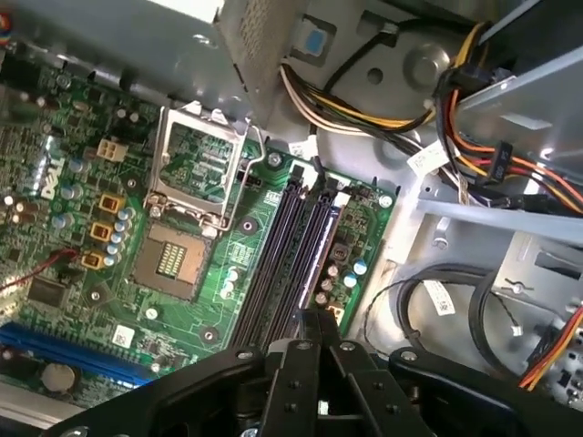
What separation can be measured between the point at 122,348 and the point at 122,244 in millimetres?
68

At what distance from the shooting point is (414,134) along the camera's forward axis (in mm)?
227

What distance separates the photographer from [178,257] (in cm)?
22.1

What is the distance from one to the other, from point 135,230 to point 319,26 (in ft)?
0.549

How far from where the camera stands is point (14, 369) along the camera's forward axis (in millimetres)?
221

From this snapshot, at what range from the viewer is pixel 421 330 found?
24.6cm

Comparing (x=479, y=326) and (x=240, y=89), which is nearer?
(x=240, y=89)

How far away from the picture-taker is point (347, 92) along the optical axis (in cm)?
22.2

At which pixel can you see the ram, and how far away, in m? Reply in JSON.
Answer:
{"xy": [309, 273], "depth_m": 0.204}

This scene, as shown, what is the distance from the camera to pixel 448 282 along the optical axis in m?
0.238

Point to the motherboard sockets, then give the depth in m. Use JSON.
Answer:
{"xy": [273, 264], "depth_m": 0.217}

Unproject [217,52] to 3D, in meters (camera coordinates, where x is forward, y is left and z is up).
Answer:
(0.093, 0.019, 0.044)

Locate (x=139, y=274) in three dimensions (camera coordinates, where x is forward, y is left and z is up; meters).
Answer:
(0.220, 0.093, -0.032)

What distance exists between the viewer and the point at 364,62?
22.0 centimetres

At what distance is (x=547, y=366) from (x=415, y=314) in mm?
78

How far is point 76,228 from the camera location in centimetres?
21.9

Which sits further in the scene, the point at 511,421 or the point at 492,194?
the point at 492,194

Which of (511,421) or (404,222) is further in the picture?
(404,222)

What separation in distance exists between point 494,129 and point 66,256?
0.254 metres
